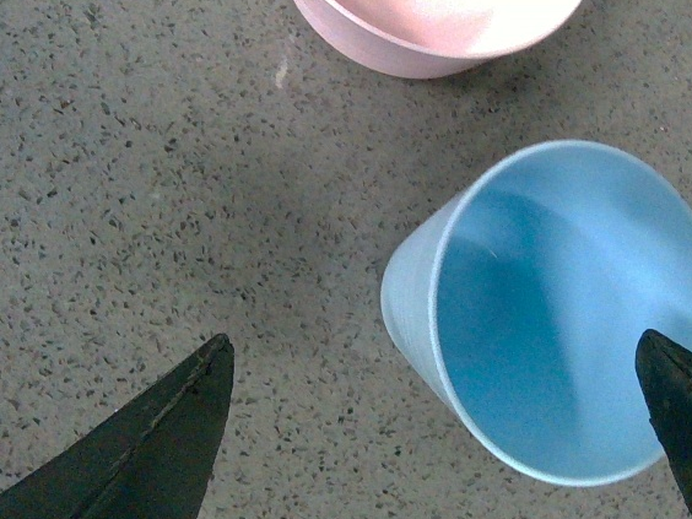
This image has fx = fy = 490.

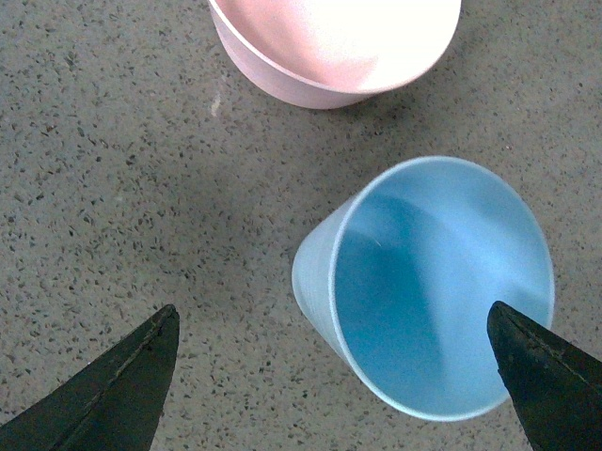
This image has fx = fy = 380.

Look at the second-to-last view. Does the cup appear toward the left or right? right
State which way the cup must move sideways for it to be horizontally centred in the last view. left
